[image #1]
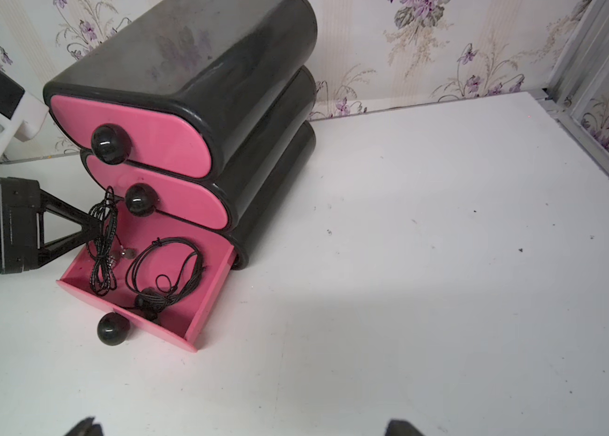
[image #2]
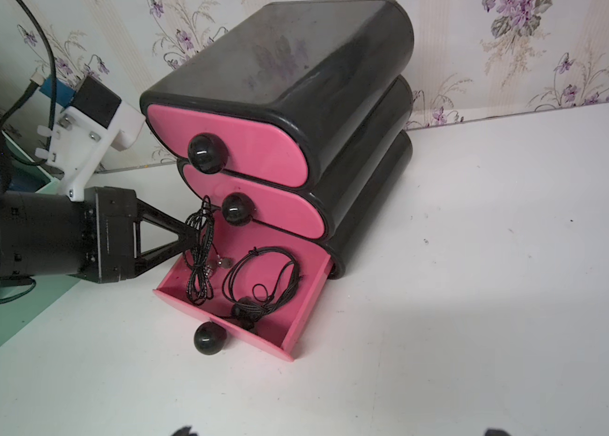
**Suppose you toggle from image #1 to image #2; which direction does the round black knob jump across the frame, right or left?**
Right.

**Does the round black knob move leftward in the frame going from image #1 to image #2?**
No.

